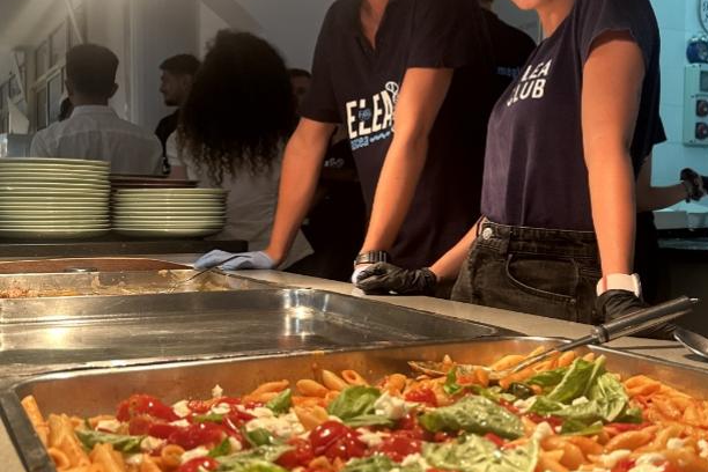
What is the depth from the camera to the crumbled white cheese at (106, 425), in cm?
117.0
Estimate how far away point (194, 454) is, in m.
1.033
